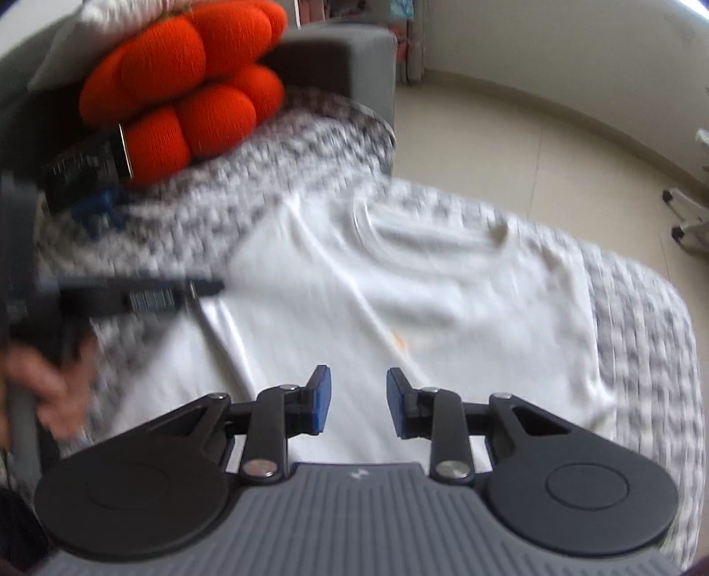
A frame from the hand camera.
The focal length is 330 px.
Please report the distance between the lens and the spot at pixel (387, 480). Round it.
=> around 5 cm
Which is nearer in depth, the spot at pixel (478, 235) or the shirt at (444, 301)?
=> the shirt at (444, 301)
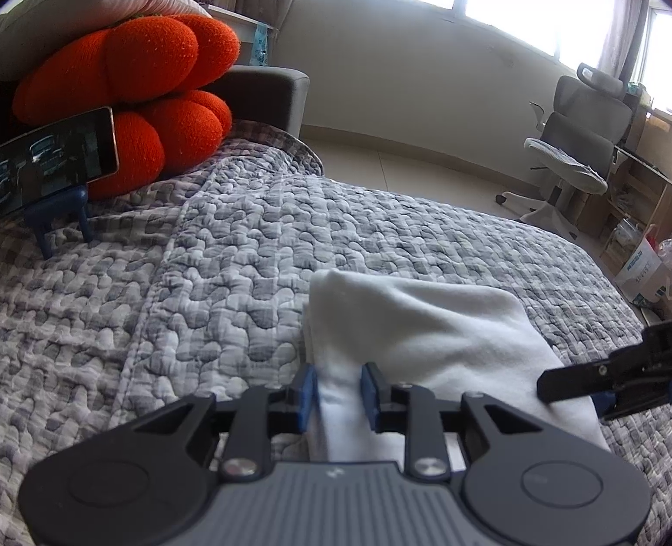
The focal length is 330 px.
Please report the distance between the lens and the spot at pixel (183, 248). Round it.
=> around 26 cm
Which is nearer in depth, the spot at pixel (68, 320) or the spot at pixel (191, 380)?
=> the spot at pixel (191, 380)
